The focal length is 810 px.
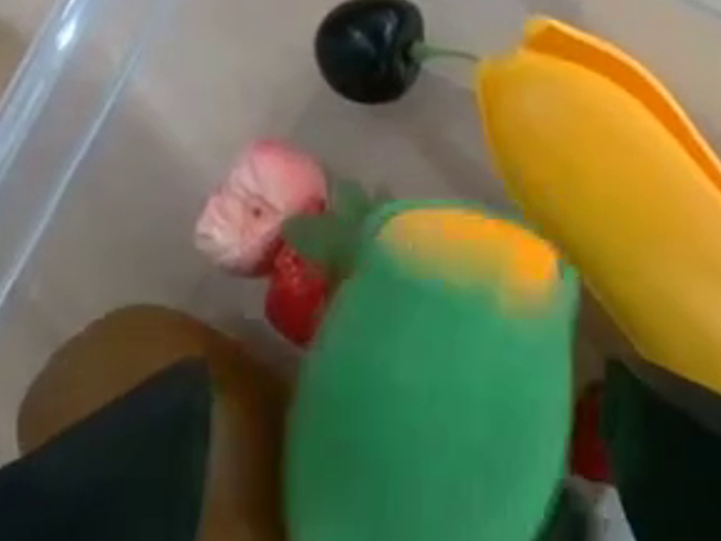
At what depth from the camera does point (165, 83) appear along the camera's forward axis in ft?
0.693

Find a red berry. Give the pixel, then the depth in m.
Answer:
(298, 300), 0.165 m

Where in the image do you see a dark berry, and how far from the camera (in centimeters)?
[370,46], 17.6 centimeters

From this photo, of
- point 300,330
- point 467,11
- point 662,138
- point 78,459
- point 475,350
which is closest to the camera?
point 78,459

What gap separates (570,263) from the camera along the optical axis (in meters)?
0.154

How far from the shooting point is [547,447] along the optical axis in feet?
0.429

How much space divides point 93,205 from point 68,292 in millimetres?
24

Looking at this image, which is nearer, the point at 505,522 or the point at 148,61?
the point at 505,522

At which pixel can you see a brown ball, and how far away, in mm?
(133, 347), 161 mm

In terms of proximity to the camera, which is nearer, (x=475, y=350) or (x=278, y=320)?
(x=475, y=350)

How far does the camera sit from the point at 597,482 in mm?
169

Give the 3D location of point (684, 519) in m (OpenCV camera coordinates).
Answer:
(0.034, 0.026, 0.086)

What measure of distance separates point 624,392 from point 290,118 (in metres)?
0.126

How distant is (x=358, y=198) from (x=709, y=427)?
0.119m

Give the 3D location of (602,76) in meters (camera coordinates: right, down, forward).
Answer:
(0.044, -0.036, 0.148)

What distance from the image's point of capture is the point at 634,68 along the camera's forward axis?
14.8 cm

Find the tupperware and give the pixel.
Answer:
[88, 38]

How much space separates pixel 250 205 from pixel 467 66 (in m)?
0.062

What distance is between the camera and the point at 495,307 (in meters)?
0.127

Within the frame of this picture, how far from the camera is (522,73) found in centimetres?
15.0

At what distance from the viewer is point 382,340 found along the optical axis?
13.0 centimetres
